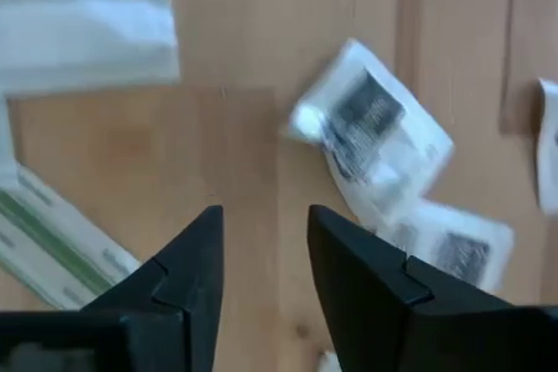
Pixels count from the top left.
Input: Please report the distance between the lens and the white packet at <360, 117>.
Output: 14.5 cm
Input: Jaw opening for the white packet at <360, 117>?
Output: 4.1 cm
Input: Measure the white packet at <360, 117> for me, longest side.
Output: 5.8 cm
